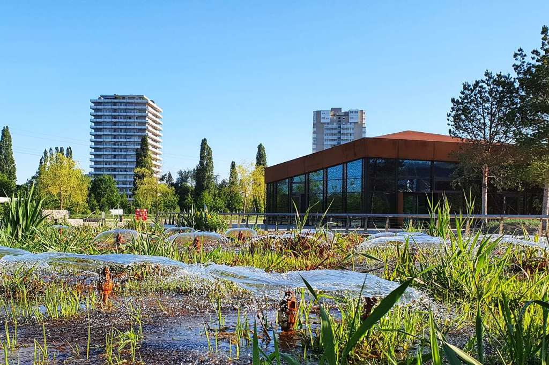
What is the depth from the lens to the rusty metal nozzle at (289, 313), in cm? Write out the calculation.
Opposite edges: (289, 290), (286, 331)
True size across the view ≈ 27.0 cm
Size in the image = √((289 − 286)² + (331 − 290)²) = 41 px
Focal length ≈ 440 px
Depth = focal length × true size / size in the image = 440 × 27.0 / 41 = 289.8 cm
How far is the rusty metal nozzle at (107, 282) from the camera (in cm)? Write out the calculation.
Opposite edges: (109, 266), (103, 302)
True size across the view ≈ 30.4 cm
Size in the image = √((109 − 103)² + (302 − 266)²) = 36 px
Depth = focal length × true size / size in the image = 440 × 30.4 / 36 = 371.6 cm
